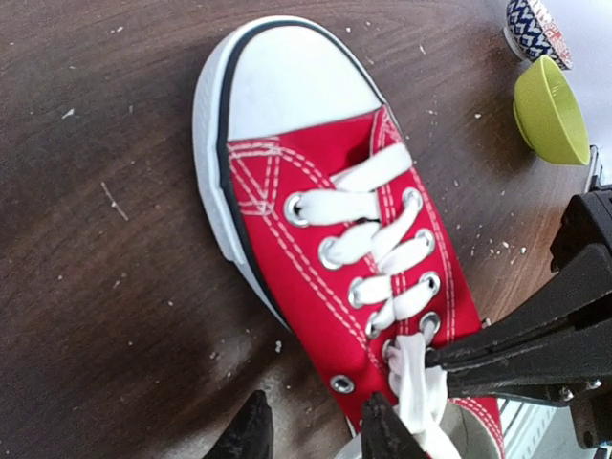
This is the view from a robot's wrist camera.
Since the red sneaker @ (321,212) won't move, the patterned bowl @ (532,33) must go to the left in the image to meet it.
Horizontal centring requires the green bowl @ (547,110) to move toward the left.
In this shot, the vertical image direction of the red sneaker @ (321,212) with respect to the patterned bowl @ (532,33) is down.
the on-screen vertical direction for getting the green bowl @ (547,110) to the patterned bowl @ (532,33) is up
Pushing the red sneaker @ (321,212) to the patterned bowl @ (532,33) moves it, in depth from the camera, farther
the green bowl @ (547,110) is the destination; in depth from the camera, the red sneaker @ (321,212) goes farther
